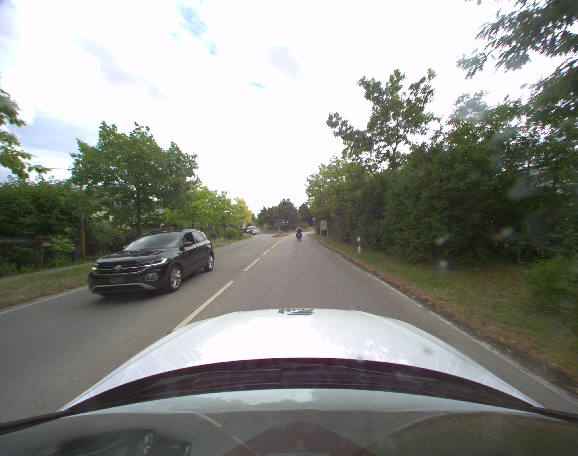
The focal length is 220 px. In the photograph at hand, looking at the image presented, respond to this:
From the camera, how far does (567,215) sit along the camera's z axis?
19.0 ft

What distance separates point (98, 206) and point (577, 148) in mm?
17514

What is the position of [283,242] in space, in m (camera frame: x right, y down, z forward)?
(-0.97, 1.61, 23.00)

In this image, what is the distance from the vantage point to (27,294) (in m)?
5.36

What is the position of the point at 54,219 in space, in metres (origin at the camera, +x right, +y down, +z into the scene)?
(-15.20, -0.46, 13.77)

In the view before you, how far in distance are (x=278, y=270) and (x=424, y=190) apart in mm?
5537

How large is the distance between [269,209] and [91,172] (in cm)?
5927

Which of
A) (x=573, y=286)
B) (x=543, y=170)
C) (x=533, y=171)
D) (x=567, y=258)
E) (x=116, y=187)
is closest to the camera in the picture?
(x=573, y=286)

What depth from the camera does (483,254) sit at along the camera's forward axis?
7.32 meters

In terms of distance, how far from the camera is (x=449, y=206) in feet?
24.1

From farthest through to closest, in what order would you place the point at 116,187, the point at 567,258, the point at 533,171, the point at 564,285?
1. the point at 116,187
2. the point at 533,171
3. the point at 567,258
4. the point at 564,285

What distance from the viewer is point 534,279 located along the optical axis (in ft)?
12.4

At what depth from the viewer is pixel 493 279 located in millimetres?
5706

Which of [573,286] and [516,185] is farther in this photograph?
[516,185]

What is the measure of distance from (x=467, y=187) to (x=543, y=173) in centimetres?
275

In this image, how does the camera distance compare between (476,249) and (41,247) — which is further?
(41,247)

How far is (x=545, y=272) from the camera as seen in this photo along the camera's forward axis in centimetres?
376

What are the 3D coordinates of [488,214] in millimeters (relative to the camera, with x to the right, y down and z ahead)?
(7185, -453, 7944)

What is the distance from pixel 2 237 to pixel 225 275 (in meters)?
13.0

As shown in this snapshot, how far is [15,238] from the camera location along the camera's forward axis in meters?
12.4

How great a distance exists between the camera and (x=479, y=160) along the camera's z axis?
22.4 ft

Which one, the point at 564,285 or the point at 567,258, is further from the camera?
the point at 567,258

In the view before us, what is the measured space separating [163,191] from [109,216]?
10.2ft
